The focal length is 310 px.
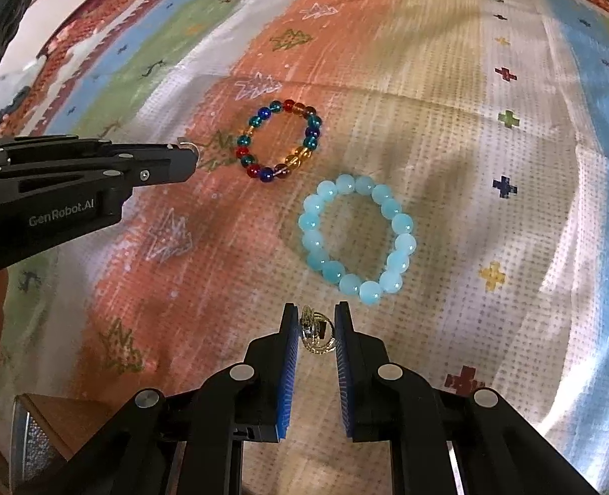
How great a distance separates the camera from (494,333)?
12.9 centimetres

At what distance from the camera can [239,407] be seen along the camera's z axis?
0.07m

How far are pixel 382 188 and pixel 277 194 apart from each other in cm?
6.2

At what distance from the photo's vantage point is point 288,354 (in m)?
0.09

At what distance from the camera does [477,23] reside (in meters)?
0.21

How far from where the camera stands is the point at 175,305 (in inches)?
6.70

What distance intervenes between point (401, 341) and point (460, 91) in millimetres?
175

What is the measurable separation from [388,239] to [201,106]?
18.2 centimetres

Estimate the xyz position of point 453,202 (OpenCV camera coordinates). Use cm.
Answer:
(8.3, -2.5, 15.7)

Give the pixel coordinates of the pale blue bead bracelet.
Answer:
(356,239)

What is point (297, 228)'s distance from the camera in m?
0.17

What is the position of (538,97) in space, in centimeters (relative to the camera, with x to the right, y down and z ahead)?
(17.9, -11.6, 16.7)

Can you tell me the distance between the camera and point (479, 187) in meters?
0.16

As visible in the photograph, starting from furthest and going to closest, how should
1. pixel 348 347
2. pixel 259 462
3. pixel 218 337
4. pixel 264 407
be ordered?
1. pixel 218 337
2. pixel 259 462
3. pixel 348 347
4. pixel 264 407

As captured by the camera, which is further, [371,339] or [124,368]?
[124,368]

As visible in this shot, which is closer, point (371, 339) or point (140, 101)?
point (371, 339)

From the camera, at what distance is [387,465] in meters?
0.12

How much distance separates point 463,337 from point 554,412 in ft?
0.24
